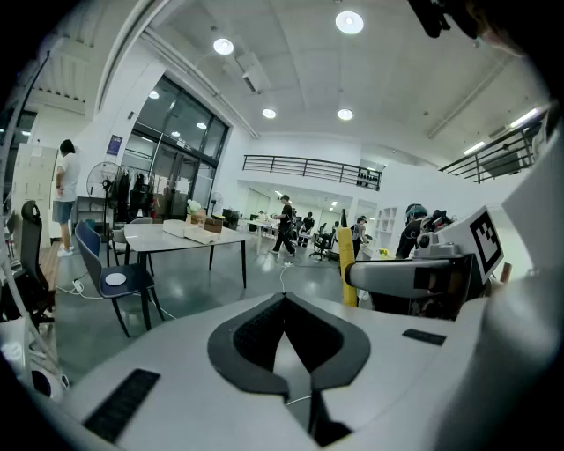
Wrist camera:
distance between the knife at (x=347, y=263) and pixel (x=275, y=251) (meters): 3.83
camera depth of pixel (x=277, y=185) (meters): 5.72
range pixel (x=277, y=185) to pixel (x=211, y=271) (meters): 4.67
